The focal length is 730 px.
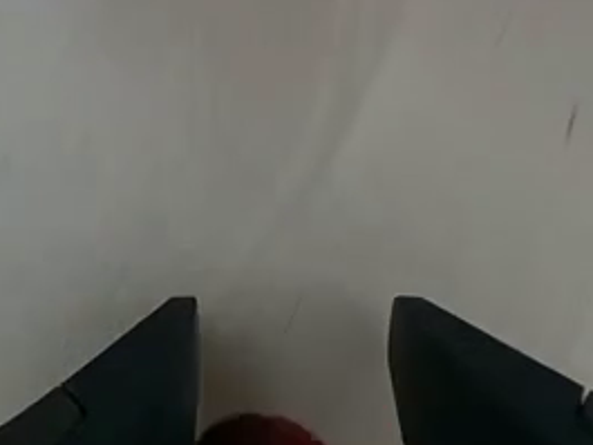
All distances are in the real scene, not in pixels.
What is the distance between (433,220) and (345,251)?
1.6cm

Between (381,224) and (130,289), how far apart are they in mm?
43

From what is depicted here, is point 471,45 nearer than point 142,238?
No

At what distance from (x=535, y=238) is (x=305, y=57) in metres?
0.050

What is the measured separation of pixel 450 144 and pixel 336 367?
4.4 centimetres

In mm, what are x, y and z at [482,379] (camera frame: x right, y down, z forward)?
(20, 17, 81)

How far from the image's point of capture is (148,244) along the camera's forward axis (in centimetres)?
11.4

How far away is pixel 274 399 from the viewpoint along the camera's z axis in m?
0.111

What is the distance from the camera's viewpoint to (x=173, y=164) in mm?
117

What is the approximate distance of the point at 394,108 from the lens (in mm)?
128

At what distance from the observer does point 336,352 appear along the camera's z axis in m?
0.116

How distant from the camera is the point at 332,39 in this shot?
128 mm

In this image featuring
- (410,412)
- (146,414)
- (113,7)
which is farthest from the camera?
(113,7)

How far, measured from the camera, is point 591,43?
14.0cm

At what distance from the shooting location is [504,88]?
0.134m

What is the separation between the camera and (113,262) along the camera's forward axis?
112mm

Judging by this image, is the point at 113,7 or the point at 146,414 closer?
the point at 146,414

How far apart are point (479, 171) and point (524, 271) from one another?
0.019 meters

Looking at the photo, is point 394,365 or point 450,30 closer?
point 394,365

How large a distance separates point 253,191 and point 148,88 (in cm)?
2.5

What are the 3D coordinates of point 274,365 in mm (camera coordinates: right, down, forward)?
(-4, 22, 113)

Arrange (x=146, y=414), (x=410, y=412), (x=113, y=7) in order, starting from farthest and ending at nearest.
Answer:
(x=113, y=7), (x=410, y=412), (x=146, y=414)

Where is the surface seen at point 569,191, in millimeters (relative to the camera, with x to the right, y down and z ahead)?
(47, -6, 133)
